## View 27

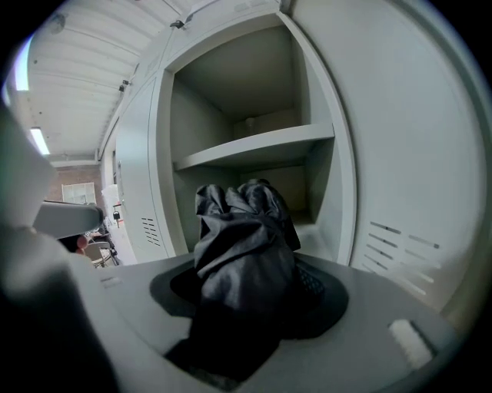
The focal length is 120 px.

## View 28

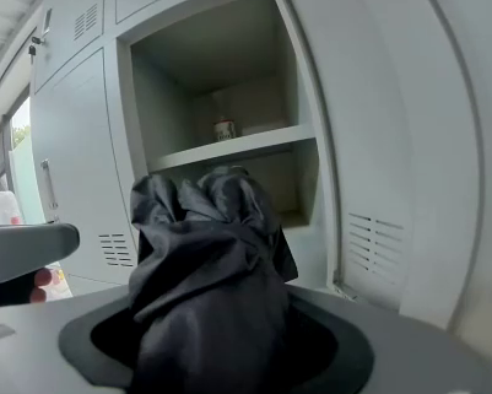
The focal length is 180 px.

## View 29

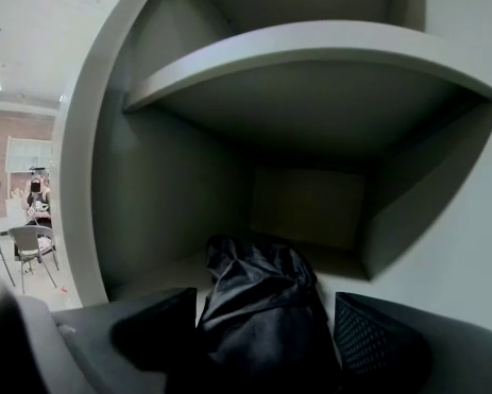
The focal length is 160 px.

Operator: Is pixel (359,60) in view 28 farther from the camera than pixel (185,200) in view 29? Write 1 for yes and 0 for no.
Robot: 0
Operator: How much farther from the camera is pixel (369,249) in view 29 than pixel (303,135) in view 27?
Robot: 9 cm
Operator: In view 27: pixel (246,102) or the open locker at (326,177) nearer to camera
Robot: the open locker at (326,177)
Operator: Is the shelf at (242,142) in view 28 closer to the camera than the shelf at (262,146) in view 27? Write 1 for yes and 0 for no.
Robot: 0
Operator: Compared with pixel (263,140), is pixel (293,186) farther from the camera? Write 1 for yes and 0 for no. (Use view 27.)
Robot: 1
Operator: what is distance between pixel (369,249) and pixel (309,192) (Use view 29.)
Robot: 21 cm
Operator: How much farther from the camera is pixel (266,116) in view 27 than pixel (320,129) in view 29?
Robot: 26 cm
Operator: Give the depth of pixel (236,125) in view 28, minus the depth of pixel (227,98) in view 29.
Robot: 44 cm
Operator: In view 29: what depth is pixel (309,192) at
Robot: 39 cm
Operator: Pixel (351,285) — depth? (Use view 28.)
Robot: 21 cm
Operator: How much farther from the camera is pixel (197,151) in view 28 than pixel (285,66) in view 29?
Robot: 18 cm
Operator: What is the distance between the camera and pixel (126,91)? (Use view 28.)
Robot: 22 cm
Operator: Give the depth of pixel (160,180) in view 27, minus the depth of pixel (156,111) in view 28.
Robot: -16 cm
